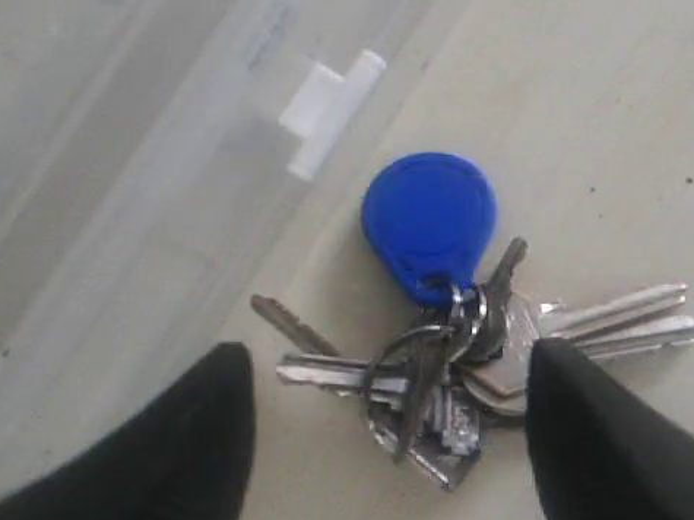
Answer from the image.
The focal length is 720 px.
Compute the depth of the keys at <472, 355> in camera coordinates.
0.158 m
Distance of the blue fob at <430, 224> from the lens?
0.156 m
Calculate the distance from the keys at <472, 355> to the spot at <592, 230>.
0.040 m
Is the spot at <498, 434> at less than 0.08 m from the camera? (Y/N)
N
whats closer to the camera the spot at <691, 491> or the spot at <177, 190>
the spot at <691, 491>
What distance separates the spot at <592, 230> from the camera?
0.163 m
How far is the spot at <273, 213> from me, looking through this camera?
0.180 m
